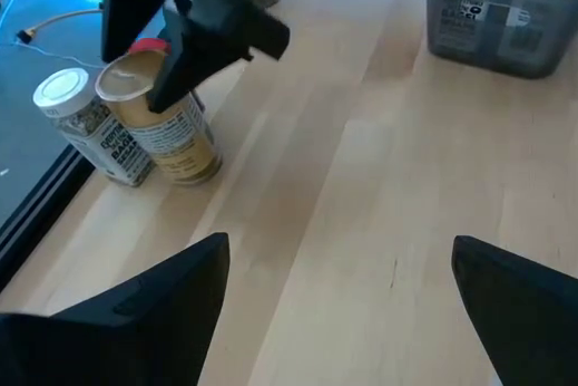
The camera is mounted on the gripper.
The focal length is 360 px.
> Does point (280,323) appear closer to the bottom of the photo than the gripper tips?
yes
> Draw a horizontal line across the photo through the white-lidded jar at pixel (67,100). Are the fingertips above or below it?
below
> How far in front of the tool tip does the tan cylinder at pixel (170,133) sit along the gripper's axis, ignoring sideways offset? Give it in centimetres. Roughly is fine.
18 centimetres
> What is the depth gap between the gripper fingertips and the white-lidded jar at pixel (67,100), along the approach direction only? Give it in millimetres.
178 millimetres
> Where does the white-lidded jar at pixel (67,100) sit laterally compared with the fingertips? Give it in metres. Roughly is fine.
left: 0.19 metres
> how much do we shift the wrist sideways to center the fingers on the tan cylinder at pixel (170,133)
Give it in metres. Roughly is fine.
left: 0.11 metres
